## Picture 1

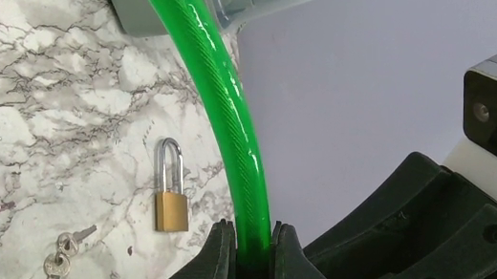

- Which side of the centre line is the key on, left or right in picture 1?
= left
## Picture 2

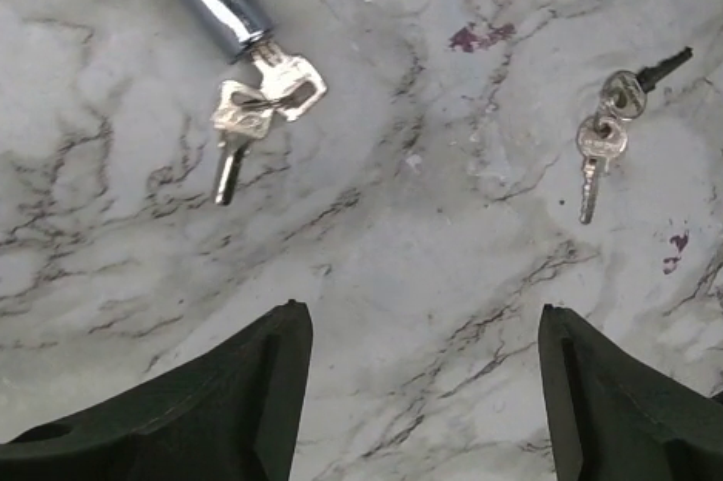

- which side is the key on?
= right
